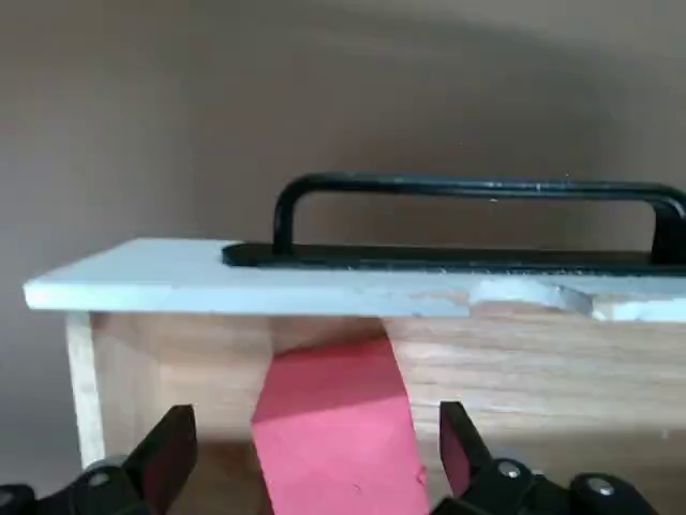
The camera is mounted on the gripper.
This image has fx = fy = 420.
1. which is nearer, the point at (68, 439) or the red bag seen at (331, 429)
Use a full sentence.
Between the point at (68, 439) and the red bag seen at (331, 429), the one closer to the camera is the red bag seen at (331, 429).
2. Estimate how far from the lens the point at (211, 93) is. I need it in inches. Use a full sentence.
The range from the camera to the point at (211, 93) is 10.9 inches.
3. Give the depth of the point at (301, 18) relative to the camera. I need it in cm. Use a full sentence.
Along the camera's viewing axis, the point at (301, 18) is 26.7 centimeters out.
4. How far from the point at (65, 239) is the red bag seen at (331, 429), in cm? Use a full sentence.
The Euclidean distance from the red bag seen at (331, 429) to the point at (65, 239) measures 26.7 centimeters.
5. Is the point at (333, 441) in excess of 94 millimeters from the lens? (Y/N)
Y
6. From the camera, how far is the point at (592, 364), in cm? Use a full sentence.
The camera is separated from the point at (592, 364) by 21.0 centimeters.
